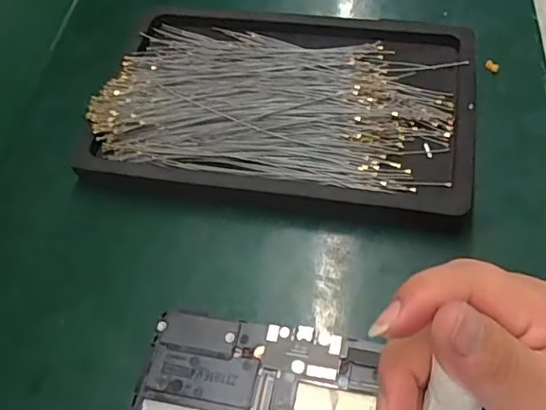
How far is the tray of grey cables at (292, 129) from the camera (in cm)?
36.7
